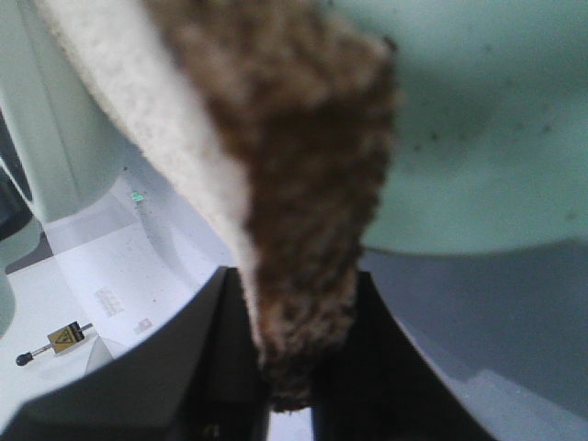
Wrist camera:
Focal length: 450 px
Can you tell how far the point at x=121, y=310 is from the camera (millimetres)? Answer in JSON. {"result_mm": 450}
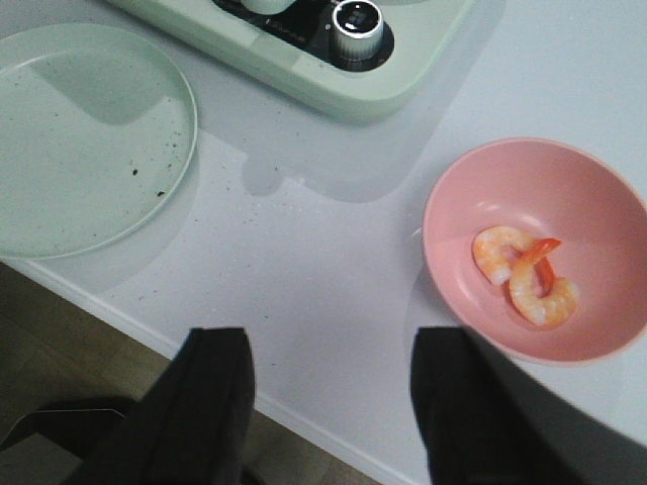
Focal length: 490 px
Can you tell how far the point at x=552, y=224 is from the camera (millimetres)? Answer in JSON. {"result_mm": 323}
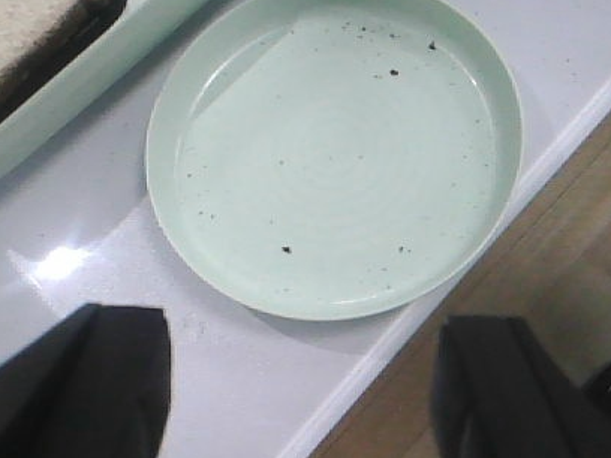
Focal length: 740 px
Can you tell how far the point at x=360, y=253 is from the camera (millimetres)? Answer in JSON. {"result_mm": 351}
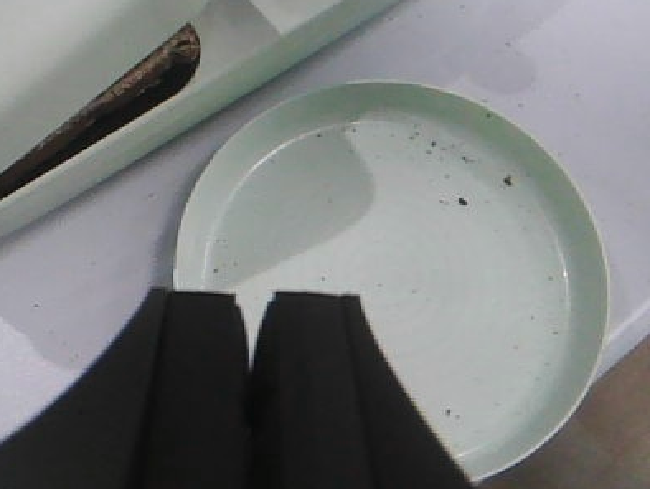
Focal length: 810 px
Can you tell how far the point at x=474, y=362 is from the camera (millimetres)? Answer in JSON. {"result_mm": 359}
